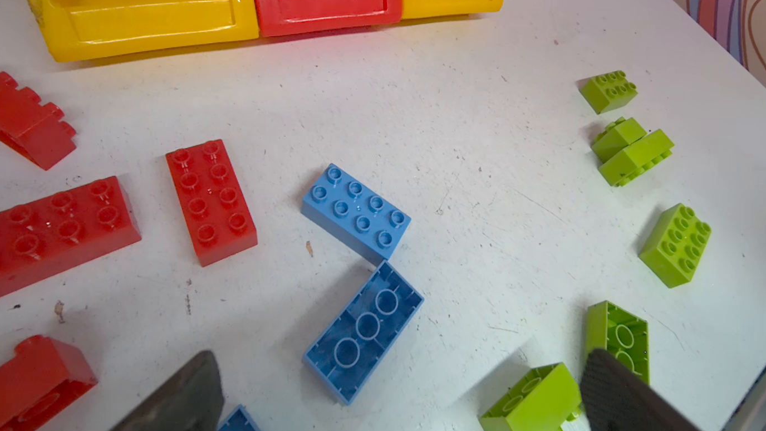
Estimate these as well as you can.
After the wrist spins the camera half a turn around its viewing axis, where would the red lego at 32,397 be relative to the blue lego brick at 348,351: left or right?

right

Turn this picture through a half turn: is the red lego at 32,397 then on the left or right of it?

right

